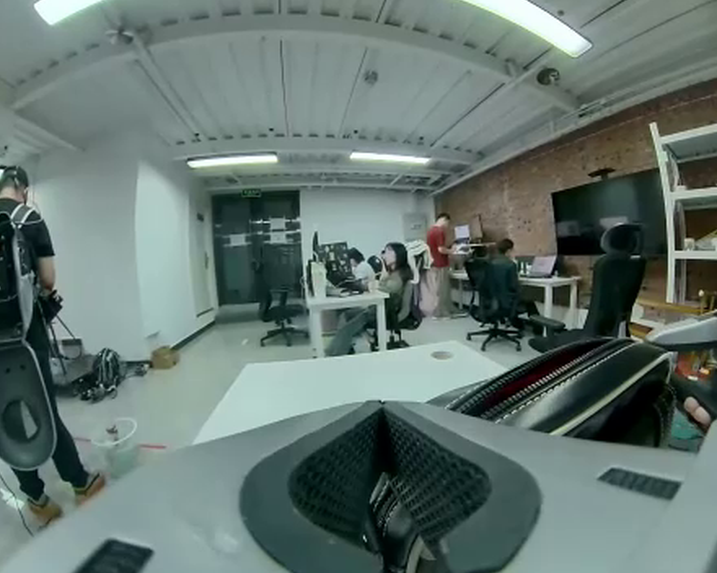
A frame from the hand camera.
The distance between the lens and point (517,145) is 110.0 inches.
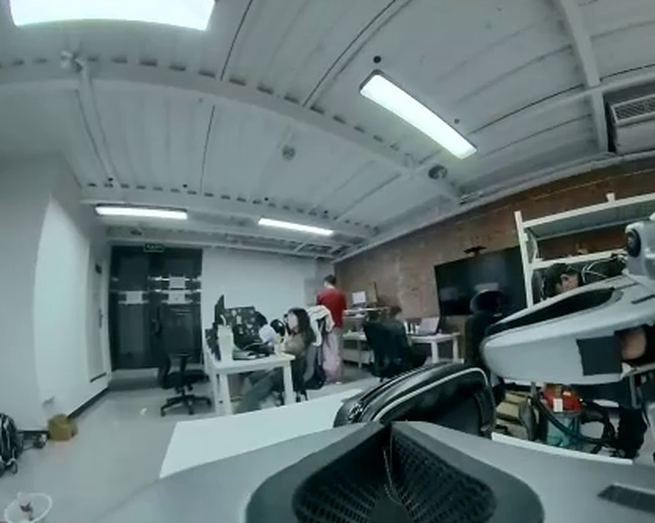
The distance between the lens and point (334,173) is 119.7 inches.
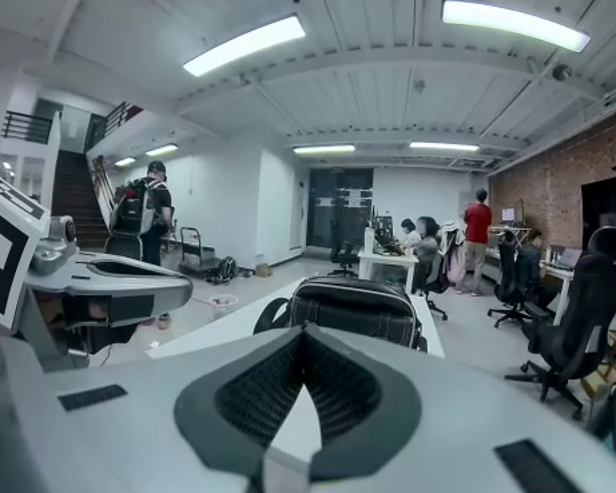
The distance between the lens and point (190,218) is 122.0 inches.
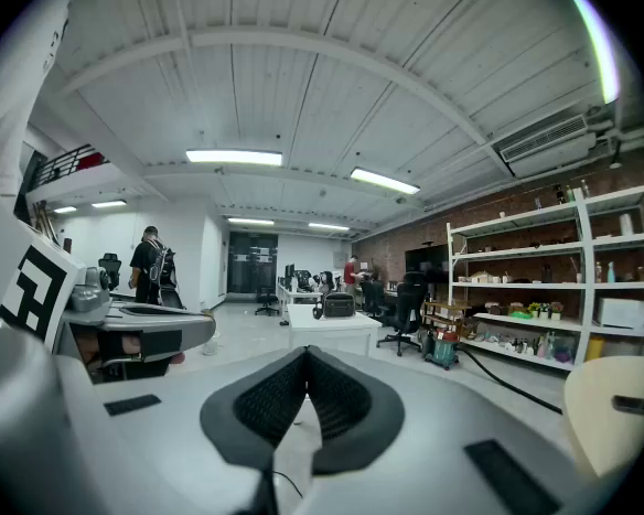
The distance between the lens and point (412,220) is 149.2 inches.
